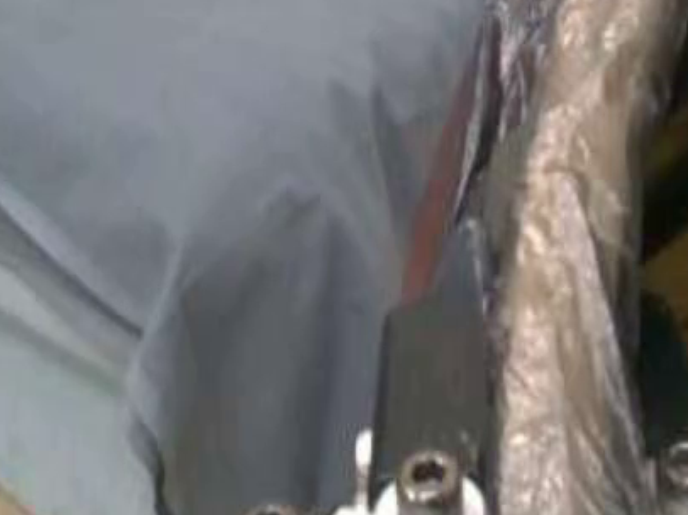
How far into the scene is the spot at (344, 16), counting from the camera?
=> 18.5 inches.
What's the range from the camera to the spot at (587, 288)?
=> 4.0 inches.
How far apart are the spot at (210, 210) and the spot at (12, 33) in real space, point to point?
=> 5.9 inches.
